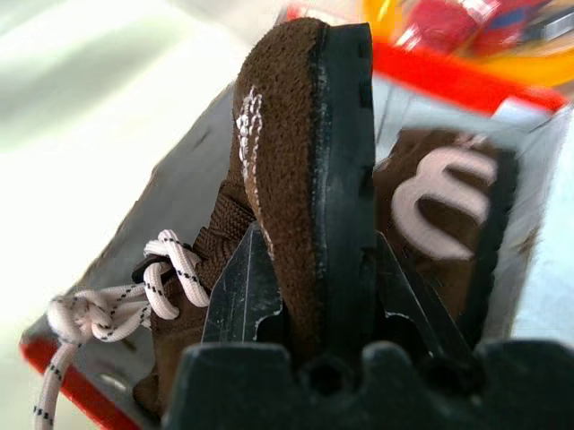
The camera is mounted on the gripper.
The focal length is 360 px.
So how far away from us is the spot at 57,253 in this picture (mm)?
229 millimeters

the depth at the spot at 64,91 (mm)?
293 millimeters

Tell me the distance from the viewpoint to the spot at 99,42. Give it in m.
0.317 meters

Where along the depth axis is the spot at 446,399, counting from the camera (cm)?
5.2 centimeters

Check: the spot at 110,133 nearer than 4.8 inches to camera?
No

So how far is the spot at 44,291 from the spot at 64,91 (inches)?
6.8 inches

